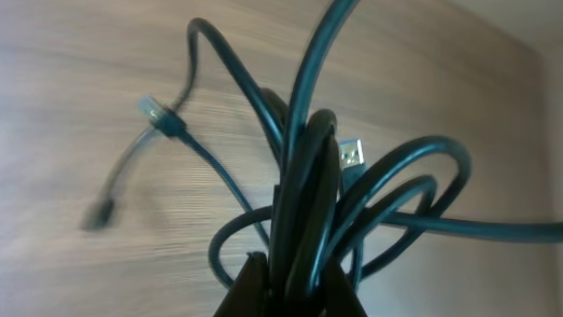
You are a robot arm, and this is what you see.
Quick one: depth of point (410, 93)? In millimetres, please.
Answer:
~494 millimetres.
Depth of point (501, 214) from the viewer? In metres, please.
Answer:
~0.610 metres.
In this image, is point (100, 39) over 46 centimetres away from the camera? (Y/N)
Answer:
N.
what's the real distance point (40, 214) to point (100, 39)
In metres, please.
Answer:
~0.143 metres.
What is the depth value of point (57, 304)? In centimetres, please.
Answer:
~26.4 centimetres.
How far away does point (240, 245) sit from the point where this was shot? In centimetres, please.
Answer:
~34.3 centimetres.
